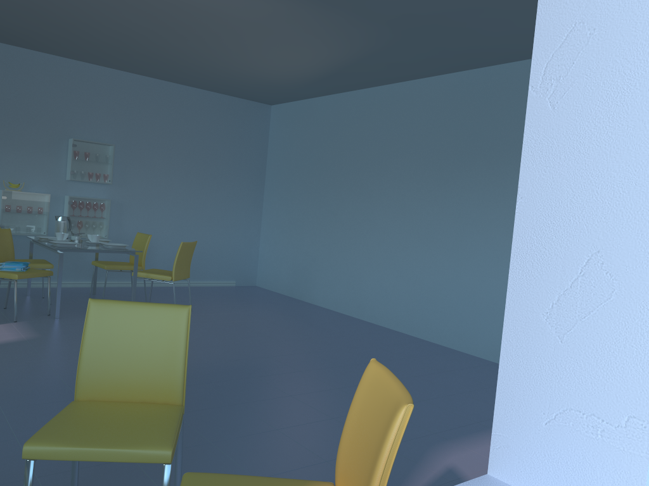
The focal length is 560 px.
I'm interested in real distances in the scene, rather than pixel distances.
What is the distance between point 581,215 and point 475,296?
13.7 feet

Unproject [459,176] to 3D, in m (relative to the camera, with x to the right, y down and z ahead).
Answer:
(1.20, -0.59, 5.00)

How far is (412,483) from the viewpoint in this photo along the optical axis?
2.29m

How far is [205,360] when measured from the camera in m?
3.83

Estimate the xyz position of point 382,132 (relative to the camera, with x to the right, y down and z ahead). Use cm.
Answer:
(61, -116, 588)

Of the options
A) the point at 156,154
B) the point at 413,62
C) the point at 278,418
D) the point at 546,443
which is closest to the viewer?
the point at 546,443

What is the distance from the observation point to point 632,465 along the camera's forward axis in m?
0.64

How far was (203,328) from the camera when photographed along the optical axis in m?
4.83

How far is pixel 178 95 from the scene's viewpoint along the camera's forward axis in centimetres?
688

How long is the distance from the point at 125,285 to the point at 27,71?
2.54 m

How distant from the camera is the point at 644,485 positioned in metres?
0.63

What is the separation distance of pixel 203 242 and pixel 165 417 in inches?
222

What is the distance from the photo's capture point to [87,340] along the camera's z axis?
6.15 ft

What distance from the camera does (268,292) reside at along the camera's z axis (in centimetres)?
728

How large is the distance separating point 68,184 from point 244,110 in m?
2.44

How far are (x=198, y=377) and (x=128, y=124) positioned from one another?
161 inches

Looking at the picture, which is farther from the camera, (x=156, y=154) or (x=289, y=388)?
(x=156, y=154)

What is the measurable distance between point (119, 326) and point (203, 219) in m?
5.44

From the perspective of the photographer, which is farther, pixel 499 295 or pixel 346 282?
pixel 346 282

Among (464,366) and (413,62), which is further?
(413,62)

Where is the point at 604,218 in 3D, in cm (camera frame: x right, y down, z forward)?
(34, -3, 67)

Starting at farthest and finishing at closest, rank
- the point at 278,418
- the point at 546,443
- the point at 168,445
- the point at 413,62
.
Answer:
the point at 413,62
the point at 278,418
the point at 168,445
the point at 546,443

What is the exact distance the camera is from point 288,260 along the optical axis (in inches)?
283
